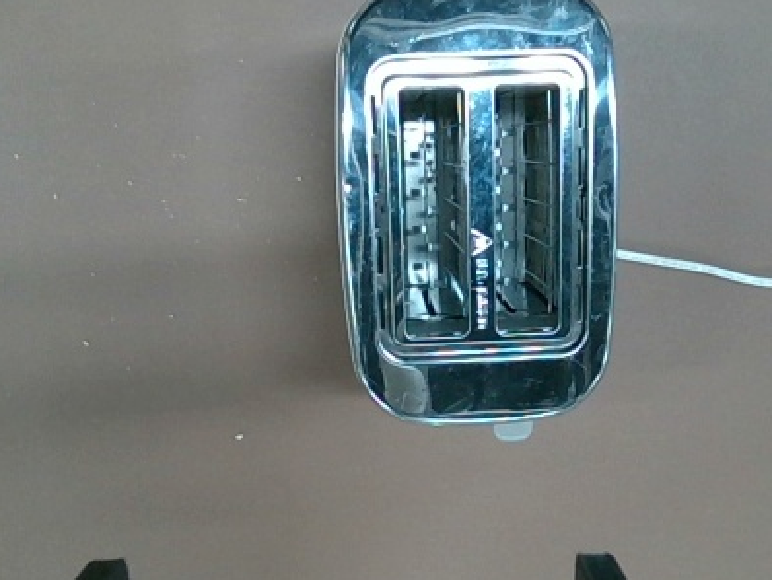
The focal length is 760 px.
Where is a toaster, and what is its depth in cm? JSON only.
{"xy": [479, 201], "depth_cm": 41.2}
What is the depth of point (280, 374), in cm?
61.6
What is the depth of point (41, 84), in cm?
56.9
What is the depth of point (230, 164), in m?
0.583
